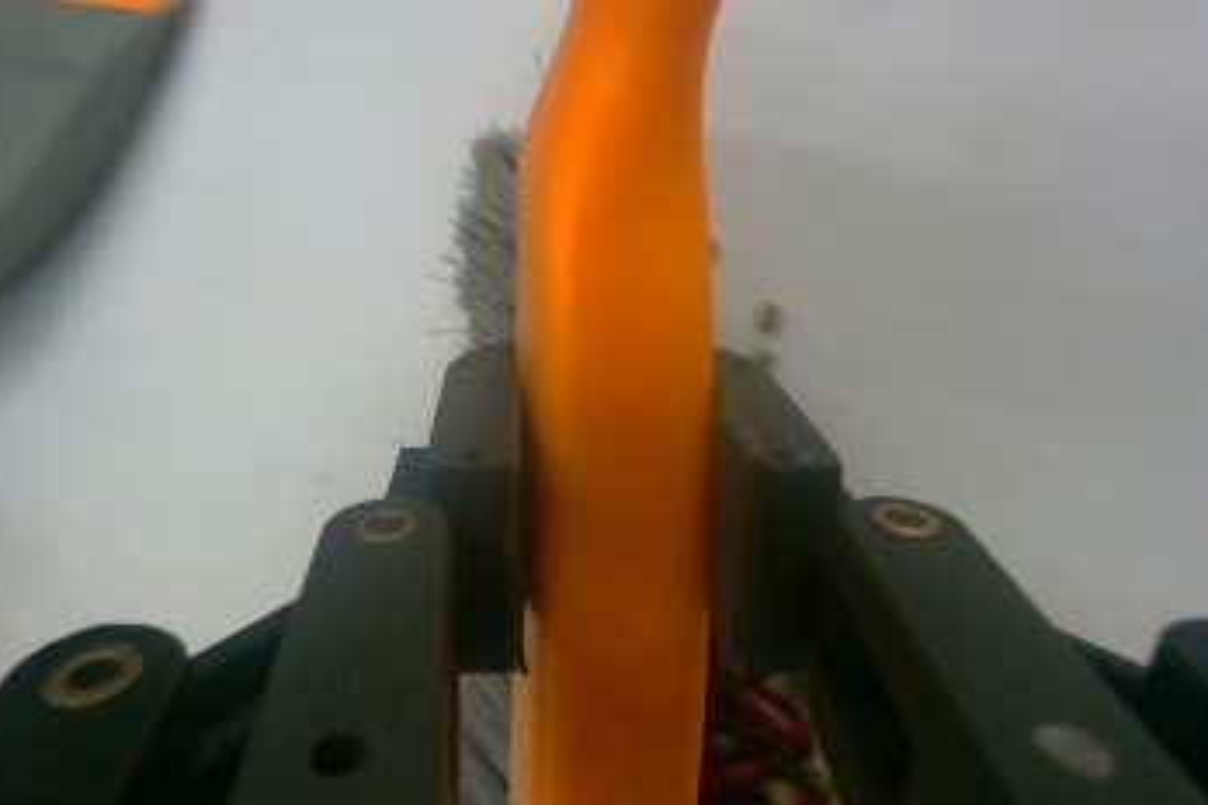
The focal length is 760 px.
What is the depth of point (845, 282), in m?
0.14
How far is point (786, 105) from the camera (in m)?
0.15
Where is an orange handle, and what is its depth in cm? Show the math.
Pixel: (612, 206)
Edges: (525, 414), (709, 417)
Size in pixels = sqrt((709 - 525)^2 + (417 - 414)^2) = 184 px
Physical size: about 2.0 cm
Distance = focal length * physical size / size in pixels = 760 * 2.0 / 184 = 8.3 cm
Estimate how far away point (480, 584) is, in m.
0.07
